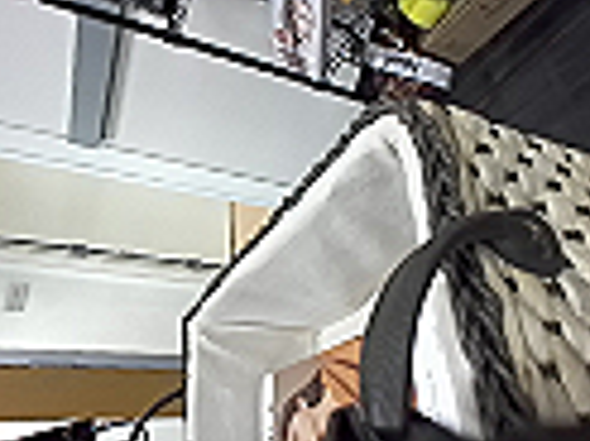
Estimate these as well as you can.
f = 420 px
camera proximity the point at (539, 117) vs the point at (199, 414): The point at (199, 414)
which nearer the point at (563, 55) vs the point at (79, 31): The point at (563, 55)
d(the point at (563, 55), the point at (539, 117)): 0.17 m
